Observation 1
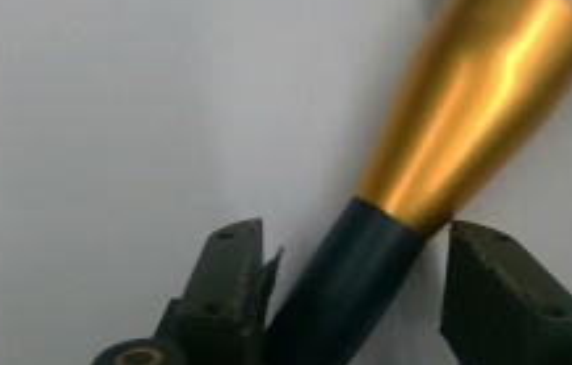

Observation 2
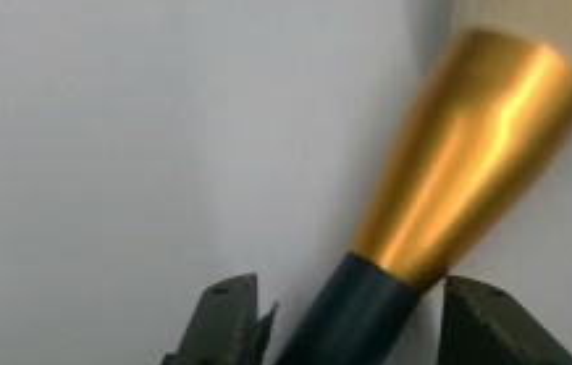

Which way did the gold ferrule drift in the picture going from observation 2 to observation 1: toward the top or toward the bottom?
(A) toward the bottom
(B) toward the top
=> B
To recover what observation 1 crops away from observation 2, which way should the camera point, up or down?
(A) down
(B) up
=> B
